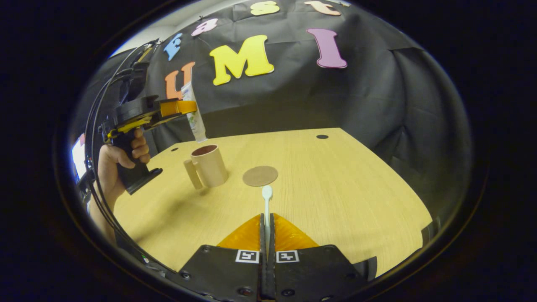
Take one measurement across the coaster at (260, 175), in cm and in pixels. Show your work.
Actual size: about 8.6 cm
Opposite edges: (243, 179), (277, 173)
Apparent size = sqrt((277 - 243)^2 + (179 - 173)^2) = 35 px
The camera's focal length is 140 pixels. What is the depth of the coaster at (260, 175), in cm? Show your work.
Distance from the camera = focal length * actual size / apparent size = 140 * 8.6 / 35 = 34.4 cm
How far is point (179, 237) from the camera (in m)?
0.149
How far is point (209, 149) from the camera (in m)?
0.313
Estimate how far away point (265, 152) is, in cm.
46.1
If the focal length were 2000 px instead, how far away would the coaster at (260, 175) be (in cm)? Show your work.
Distance from the camera = focal length * actual size / apparent size = 2000 * 8.6 / 35 = 491.4 cm
